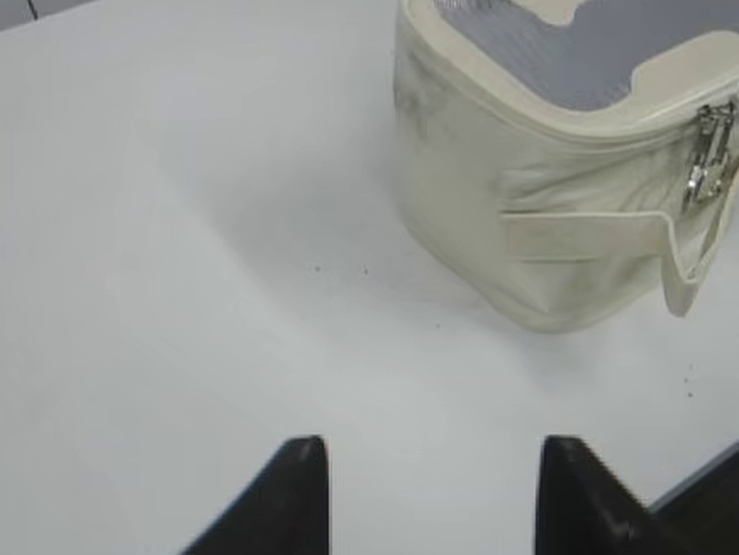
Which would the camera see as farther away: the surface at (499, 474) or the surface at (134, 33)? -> The surface at (134, 33).
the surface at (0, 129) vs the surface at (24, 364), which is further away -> The surface at (0, 129).
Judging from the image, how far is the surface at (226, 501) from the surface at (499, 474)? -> 13 cm.
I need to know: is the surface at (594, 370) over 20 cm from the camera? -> Yes.
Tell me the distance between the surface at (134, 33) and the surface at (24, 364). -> 31 cm.
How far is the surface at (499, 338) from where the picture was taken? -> 44 cm.
